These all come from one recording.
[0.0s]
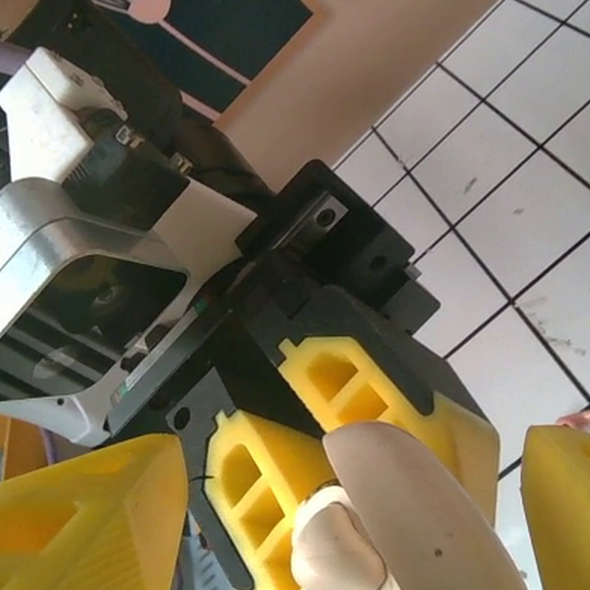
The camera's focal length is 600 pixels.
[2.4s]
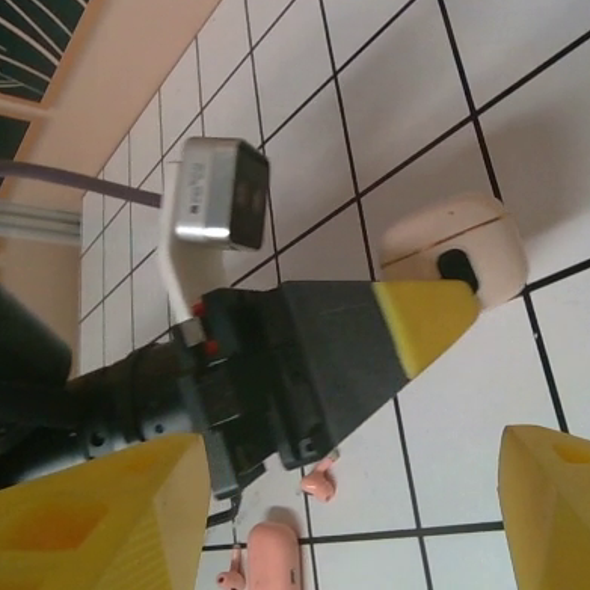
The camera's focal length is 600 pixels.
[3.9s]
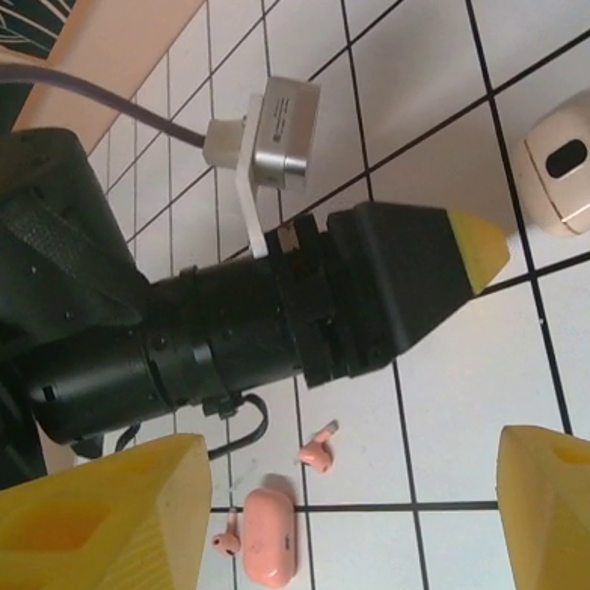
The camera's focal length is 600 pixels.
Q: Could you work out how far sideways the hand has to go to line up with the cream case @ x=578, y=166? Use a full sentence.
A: I need to move sideways to line up with the cream case @ x=578, y=166, and the move is 10 cm right.
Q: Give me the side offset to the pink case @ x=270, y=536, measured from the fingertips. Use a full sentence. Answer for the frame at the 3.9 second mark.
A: To be in line with the pink case @ x=270, y=536, the fingertips should slide 5 cm left.
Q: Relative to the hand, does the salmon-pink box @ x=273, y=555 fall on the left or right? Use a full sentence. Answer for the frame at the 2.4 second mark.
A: Relative to the end effector, the salmon-pink box @ x=273, y=555 falls on the left.
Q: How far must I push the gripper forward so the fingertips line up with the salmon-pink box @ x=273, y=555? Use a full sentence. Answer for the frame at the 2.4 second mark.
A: The axial distance from the jaws to the salmon-pink box @ x=273, y=555 is 18 cm.
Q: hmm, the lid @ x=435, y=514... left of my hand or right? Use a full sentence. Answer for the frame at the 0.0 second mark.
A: Compared with the jaws, the lid @ x=435, y=514 is off to the right.
